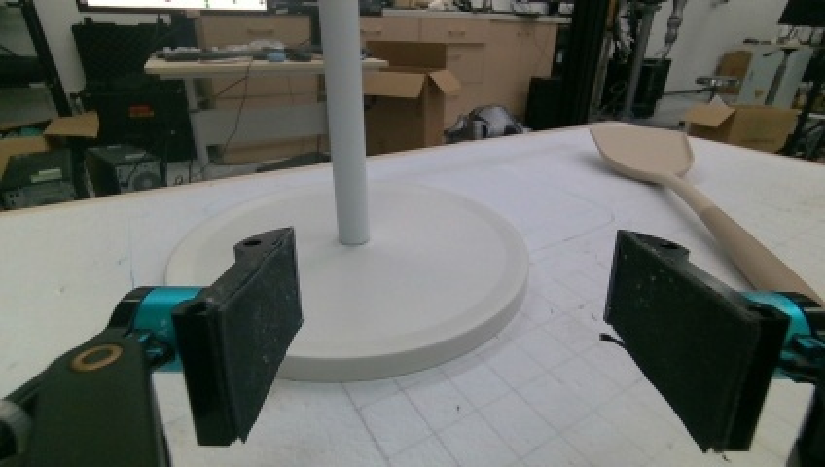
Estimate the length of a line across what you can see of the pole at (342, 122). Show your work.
Physical size ≈ 1.8 cm
Edge pixels: (329, 123), (362, 121)
Apparent size = sqrt((362 - 329)^2 + (123 - 121)^2) = 33 px
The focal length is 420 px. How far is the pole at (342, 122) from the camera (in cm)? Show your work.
Depth = focal length * physical size / apparent size = 420 * 1.8 / 33 = 22.9 cm
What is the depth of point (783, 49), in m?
2.907
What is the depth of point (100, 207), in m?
0.334
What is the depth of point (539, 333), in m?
0.206
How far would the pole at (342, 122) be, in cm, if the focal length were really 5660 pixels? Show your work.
Depth = focal length * physical size / apparent size = 5660 * 1.8 / 33 = 308.7 cm
